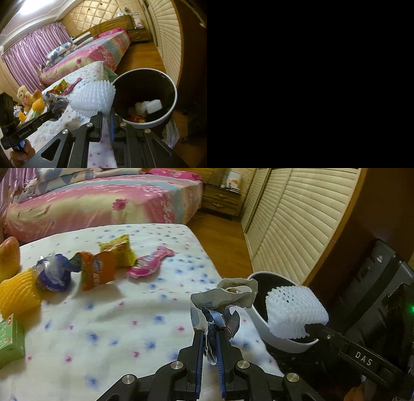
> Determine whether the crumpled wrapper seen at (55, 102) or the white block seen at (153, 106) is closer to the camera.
The crumpled wrapper
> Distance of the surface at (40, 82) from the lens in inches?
66.8 inches
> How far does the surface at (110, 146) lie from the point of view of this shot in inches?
4.9 inches
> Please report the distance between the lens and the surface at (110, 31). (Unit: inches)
60.8 inches
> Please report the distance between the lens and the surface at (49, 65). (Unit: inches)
57.0 inches
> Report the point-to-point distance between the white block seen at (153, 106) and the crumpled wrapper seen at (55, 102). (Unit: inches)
9.5 inches
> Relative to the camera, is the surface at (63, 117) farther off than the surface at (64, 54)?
No
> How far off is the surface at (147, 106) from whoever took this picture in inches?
7.7 inches
